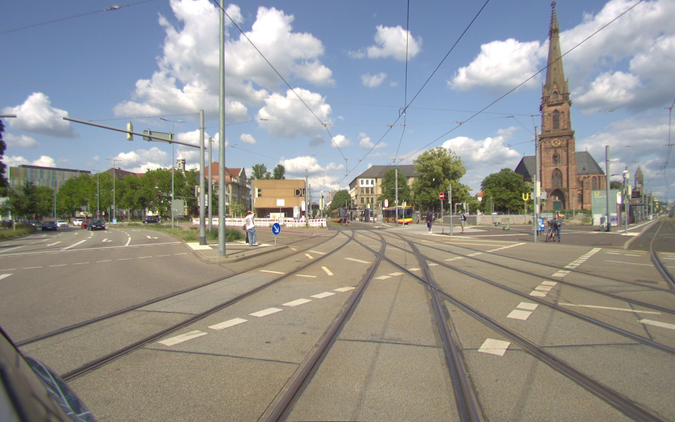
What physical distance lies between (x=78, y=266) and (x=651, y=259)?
807 inches

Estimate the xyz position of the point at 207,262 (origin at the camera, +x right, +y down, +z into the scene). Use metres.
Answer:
(-4.12, 1.71, 11.64)

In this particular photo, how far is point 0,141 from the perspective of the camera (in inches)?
1794

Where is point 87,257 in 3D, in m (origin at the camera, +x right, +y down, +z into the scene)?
(-10.98, 2.07, 15.73)

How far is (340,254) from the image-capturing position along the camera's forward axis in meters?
14.5

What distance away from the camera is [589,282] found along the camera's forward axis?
299 inches

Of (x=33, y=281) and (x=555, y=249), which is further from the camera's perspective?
(x=555, y=249)

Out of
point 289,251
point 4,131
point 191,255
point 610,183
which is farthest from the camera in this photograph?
point 4,131

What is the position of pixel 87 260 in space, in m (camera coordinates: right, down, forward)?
(-10.19, 2.04, 14.57)

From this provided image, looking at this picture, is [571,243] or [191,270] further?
[571,243]

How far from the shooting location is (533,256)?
1295 cm

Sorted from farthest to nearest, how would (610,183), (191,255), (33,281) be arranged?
(610,183) → (191,255) → (33,281)

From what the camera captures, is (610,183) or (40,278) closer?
(40,278)

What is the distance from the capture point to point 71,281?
9.22 metres

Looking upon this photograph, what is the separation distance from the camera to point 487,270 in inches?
374

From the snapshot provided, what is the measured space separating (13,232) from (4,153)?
1259cm

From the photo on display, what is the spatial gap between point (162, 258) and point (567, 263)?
14.7m

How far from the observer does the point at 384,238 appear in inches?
1014

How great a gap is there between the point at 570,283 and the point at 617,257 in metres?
6.87

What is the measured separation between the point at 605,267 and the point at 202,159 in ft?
59.5

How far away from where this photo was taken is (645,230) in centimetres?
3201

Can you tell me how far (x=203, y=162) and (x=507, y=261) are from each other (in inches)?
613

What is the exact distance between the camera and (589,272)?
931 centimetres
